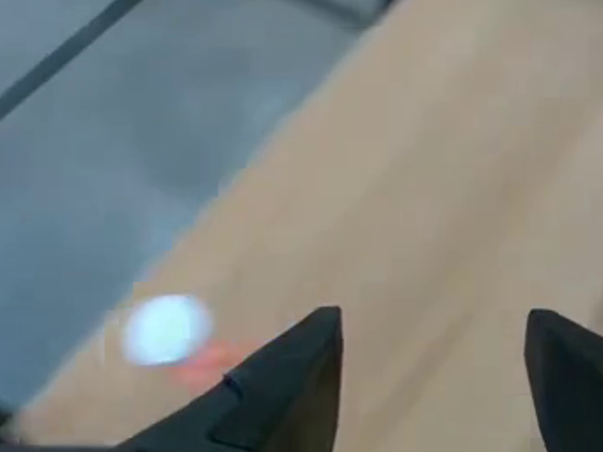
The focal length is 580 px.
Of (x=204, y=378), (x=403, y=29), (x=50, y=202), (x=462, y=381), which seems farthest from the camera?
(x=50, y=202)

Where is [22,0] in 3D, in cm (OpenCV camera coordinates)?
(-84.7, -69.4, 192.6)

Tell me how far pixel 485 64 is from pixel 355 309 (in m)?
0.17

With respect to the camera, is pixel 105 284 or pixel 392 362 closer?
pixel 392 362

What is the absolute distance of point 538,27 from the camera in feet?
1.15

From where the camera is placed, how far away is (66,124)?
165.6 centimetres

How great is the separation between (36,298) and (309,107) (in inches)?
49.23

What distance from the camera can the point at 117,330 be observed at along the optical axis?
0.30m

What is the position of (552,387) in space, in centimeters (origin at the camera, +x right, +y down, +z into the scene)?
(4.1, 2.6, 8.8)

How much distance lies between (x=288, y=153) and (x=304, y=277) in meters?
0.08

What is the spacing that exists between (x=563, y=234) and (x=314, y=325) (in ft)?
0.75

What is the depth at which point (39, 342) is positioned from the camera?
1.36 m

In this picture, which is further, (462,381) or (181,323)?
(181,323)

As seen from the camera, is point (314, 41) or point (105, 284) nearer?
point (105, 284)

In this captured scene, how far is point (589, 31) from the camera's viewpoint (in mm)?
342

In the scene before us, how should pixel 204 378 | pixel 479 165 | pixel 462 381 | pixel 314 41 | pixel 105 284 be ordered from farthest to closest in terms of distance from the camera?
pixel 314 41 → pixel 105 284 → pixel 479 165 → pixel 204 378 → pixel 462 381

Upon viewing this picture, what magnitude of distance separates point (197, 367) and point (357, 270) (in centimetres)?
8.9

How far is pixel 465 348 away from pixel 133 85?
1.59 m

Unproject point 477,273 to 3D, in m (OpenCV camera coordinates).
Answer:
(0.089, 0.024, 0.280)

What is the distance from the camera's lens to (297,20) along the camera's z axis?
173.3cm

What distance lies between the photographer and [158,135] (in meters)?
1.59

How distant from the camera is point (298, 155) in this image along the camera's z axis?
329 mm

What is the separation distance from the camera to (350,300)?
0.934ft
